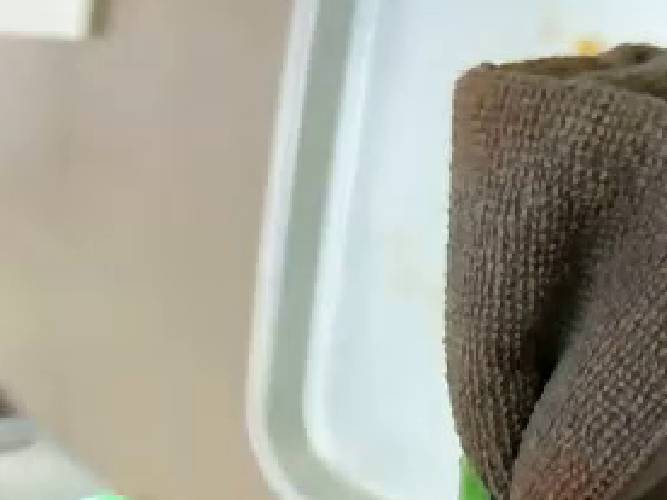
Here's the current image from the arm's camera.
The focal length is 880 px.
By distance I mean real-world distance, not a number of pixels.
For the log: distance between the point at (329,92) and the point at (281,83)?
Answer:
6.0 centimeters
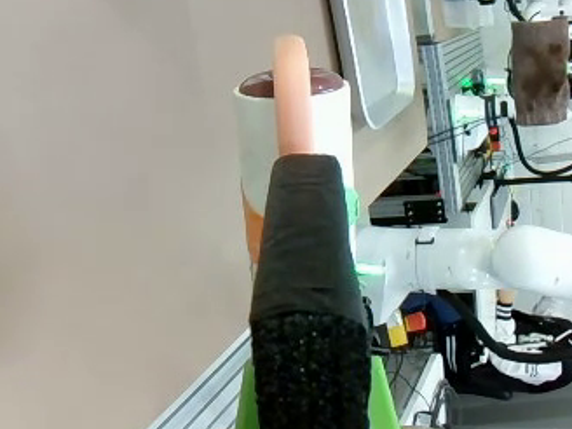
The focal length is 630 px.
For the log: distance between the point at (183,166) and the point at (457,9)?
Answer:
190.4 centimeters
